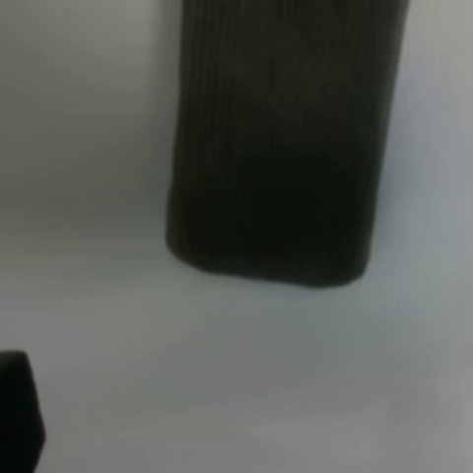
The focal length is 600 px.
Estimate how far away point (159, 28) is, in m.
0.164
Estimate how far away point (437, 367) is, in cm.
19.9
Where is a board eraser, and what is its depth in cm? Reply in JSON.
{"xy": [288, 79], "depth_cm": 15.1}
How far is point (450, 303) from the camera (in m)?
0.192
